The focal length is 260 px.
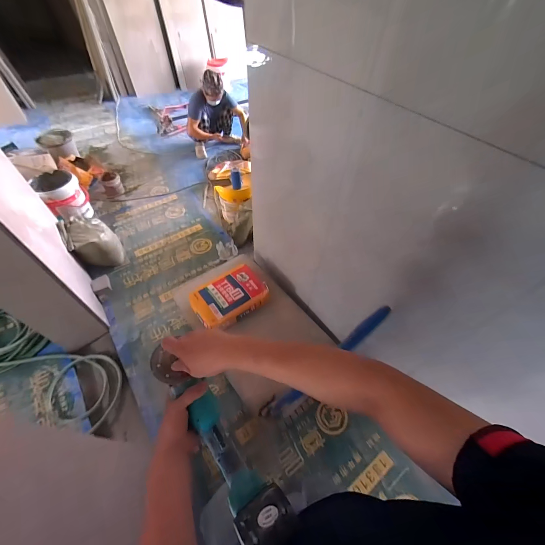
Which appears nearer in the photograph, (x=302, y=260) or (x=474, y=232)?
(x=474, y=232)

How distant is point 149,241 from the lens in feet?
6.77

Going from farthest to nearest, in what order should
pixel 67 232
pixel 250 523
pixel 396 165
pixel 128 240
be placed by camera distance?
pixel 128 240 > pixel 67 232 > pixel 396 165 > pixel 250 523

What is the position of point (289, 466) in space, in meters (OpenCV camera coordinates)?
(0.080, 0.908, 1.239)

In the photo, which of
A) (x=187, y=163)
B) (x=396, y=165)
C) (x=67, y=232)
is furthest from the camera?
(x=187, y=163)

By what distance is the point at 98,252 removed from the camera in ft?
5.72

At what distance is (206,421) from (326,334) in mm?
1153

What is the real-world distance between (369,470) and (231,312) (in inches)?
39.37

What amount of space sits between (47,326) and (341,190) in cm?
176.9

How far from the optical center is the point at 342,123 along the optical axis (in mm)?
1428

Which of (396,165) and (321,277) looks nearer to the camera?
(396,165)

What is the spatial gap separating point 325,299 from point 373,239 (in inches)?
18.81

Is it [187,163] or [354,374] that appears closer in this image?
[354,374]

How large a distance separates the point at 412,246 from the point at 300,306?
0.79 meters

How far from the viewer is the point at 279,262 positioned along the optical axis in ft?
5.66

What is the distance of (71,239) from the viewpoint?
5.425 feet

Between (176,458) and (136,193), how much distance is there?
96.27 inches

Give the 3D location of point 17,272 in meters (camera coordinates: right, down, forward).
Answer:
(-1.310, -0.001, 1.358)

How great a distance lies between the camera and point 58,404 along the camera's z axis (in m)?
1.37

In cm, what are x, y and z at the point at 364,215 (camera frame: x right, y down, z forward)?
(42.8, -26.6, 123.2)

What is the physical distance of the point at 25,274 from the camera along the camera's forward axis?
1.38 m

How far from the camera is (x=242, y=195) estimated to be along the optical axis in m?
1.94

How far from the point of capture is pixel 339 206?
1.38 metres
